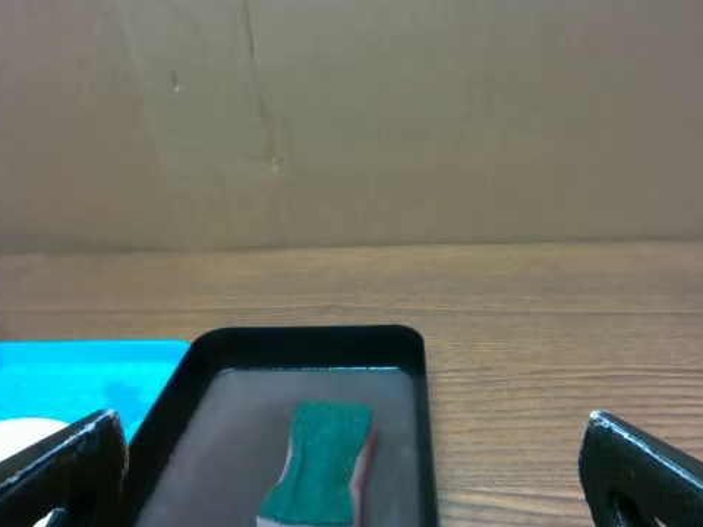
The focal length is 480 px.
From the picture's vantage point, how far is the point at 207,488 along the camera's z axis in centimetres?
30.3

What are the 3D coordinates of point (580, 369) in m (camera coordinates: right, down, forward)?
(0.185, 0.086, 0.382)

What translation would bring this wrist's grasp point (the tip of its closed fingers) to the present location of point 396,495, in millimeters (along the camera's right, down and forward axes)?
(28, 107, 193)

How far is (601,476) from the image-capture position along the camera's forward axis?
0.289 feet

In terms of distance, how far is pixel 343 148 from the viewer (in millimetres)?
582

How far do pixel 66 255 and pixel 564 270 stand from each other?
0.680 m

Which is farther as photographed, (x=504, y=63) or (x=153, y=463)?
(x=504, y=63)

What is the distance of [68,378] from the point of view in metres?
0.419

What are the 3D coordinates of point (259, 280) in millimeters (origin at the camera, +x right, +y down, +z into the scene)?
(-110, 20, 571)

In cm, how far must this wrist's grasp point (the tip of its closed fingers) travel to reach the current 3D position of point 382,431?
25.7

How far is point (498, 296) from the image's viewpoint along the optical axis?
0.496 meters

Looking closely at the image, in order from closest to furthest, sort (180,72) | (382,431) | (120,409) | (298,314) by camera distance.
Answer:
1. (382,431)
2. (120,409)
3. (298,314)
4. (180,72)

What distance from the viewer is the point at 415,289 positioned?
523 millimetres

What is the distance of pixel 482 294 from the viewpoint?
1.645 feet

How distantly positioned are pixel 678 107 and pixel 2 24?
31.06 inches

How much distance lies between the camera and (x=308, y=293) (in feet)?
1.754

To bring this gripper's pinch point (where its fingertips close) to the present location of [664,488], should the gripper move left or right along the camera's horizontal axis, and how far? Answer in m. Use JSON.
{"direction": "right", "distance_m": 0.047}

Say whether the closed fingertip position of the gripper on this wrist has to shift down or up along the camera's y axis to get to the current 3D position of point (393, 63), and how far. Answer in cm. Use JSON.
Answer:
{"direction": "up", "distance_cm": 25.8}

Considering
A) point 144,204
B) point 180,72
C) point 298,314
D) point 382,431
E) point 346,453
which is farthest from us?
point 144,204

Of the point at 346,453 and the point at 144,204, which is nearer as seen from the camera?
the point at 346,453

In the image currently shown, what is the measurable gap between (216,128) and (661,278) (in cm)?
53.8

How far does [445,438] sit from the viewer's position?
1.078 ft

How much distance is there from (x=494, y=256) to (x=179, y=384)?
0.390 m

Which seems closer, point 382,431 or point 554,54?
point 382,431

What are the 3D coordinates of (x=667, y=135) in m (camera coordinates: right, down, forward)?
(0.356, -0.145, 0.532)

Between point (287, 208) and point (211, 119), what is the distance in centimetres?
14.5

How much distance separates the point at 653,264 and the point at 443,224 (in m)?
0.243
